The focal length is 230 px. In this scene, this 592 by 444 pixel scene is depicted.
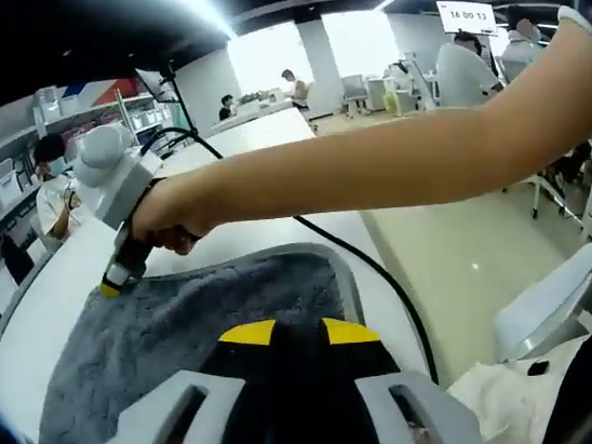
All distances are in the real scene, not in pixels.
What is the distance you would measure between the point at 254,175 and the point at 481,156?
16.1 centimetres

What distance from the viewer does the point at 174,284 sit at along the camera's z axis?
7.48 inches

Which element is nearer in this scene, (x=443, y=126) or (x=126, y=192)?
(x=443, y=126)

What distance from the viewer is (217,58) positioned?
4.014 metres

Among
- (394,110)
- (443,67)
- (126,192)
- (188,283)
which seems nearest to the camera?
(126,192)

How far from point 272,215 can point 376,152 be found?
0.082 metres

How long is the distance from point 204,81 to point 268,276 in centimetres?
560.8

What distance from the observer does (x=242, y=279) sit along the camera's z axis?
0.571 feet

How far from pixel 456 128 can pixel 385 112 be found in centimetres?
461.4

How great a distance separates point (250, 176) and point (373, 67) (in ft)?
18.318

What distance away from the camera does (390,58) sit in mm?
3992

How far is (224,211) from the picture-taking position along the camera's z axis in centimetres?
15.6

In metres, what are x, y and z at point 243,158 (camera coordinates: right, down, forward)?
(-0.036, -0.043, 0.149)

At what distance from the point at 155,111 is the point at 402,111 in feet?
14.262

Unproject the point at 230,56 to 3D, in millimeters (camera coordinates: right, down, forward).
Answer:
(-1474, -3704, 4015)

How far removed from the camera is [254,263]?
18.3cm

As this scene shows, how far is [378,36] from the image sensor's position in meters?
3.724

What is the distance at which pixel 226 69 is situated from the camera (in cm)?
415.9

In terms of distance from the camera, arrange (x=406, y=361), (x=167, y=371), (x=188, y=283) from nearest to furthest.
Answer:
(x=406, y=361), (x=167, y=371), (x=188, y=283)

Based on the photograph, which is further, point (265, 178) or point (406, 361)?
point (265, 178)

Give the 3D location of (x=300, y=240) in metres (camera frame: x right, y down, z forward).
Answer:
(0.004, 0.017, 0.210)

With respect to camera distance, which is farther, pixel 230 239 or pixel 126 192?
pixel 230 239

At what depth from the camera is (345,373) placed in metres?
0.063
